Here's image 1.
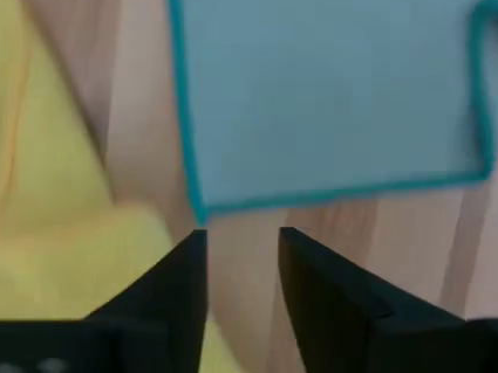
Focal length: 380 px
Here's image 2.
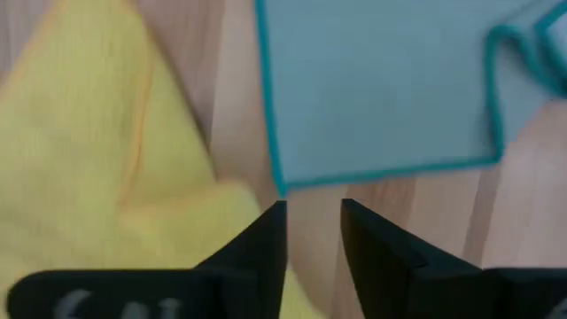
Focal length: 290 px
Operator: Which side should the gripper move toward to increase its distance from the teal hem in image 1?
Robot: Left.
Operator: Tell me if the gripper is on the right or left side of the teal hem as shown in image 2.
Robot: Left.
